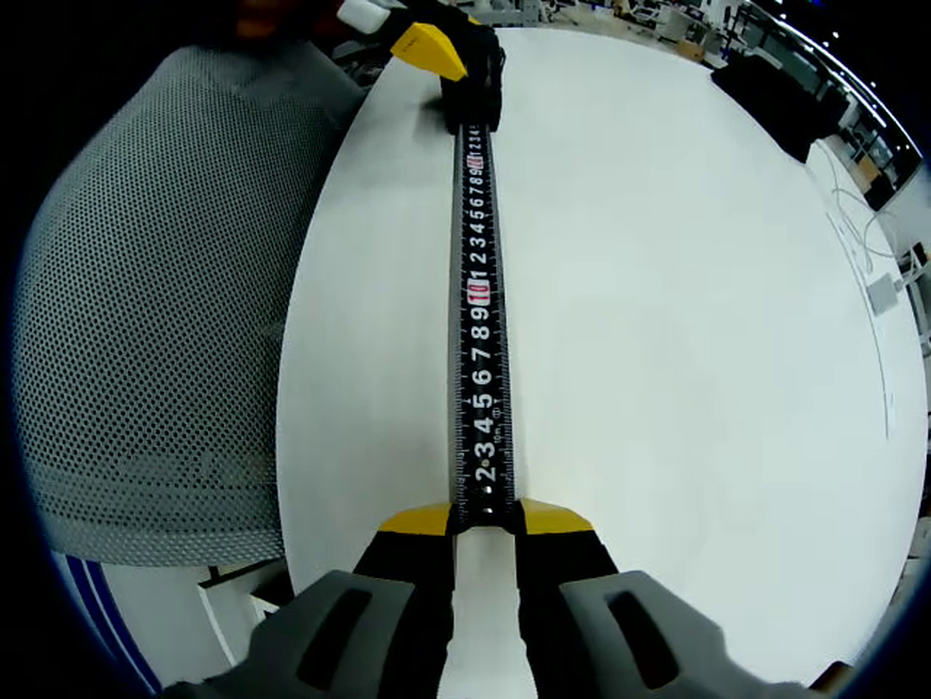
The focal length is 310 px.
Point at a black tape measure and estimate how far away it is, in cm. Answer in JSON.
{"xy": [483, 447], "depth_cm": 11.9}
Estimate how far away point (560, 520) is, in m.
0.09
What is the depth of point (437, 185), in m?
0.18
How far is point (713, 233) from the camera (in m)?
0.16
